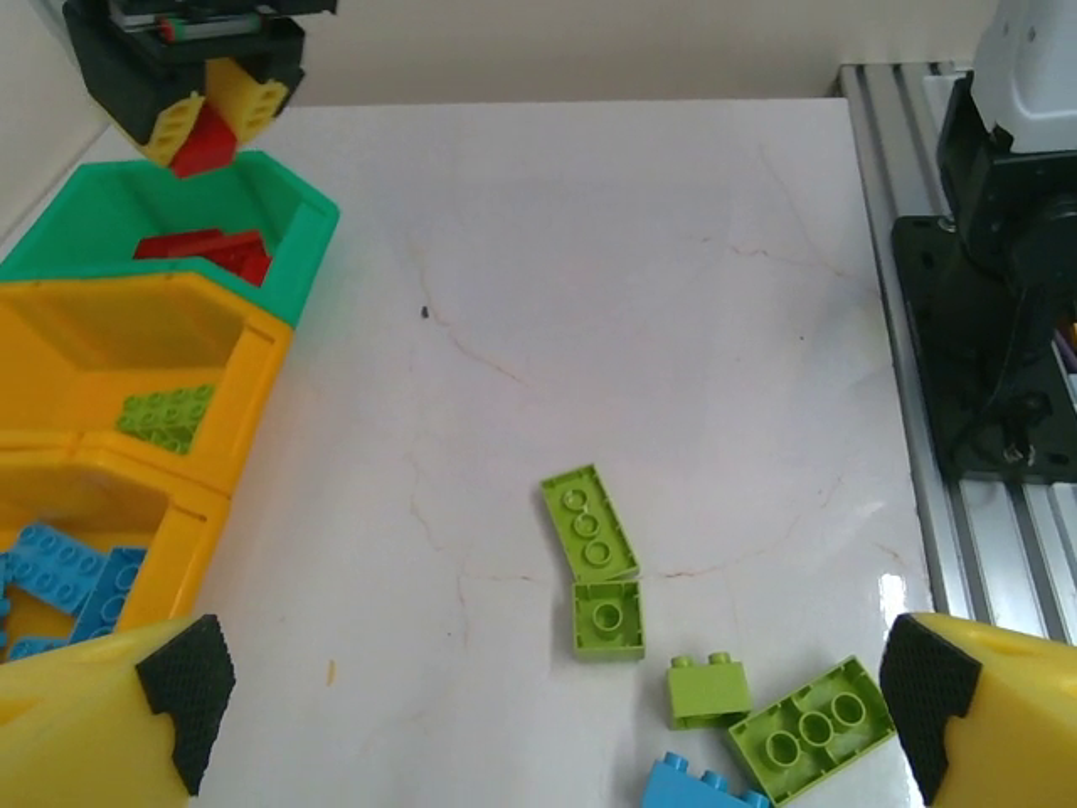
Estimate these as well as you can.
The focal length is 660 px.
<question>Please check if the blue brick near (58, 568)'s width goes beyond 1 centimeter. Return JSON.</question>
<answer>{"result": true}</answer>
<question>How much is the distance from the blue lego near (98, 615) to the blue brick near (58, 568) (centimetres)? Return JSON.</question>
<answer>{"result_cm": 4.2}</answer>
